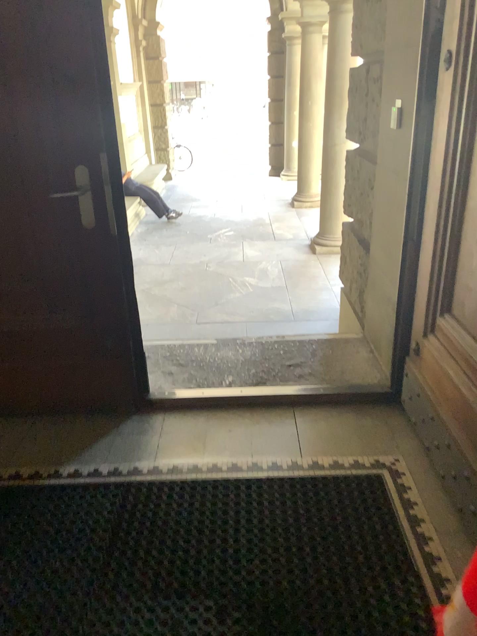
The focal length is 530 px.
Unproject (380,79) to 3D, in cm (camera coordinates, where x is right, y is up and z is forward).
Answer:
(75, 122, 279)

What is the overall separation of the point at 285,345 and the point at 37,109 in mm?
1785

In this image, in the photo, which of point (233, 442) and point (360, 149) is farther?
point (360, 149)

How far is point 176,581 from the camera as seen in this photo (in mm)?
1647

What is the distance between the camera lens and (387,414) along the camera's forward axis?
241 centimetres

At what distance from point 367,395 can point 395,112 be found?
130 centimetres

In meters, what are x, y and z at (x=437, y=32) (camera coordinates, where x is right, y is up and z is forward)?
(0.68, 0.94, 1.79)

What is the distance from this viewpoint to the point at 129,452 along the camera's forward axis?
7.37 feet

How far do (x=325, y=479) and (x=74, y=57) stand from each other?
1.79 m

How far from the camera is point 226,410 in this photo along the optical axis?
2.49 metres

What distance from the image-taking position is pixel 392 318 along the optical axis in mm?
2465

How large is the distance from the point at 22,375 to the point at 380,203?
202 centimetres

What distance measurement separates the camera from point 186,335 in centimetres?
498

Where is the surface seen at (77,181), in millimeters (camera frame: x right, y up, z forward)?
(-612, 494, 2014)

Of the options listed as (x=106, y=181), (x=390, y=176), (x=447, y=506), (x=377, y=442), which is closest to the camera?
(x=447, y=506)

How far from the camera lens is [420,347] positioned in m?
2.12

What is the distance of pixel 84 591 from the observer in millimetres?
1630

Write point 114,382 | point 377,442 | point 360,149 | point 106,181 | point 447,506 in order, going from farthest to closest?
point 360,149
point 114,382
point 377,442
point 106,181
point 447,506

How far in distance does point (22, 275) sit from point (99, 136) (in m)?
0.66

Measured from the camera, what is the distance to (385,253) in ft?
9.06

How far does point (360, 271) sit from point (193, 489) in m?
1.90

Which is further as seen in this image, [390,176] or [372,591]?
[390,176]

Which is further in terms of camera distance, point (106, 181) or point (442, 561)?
point (106, 181)
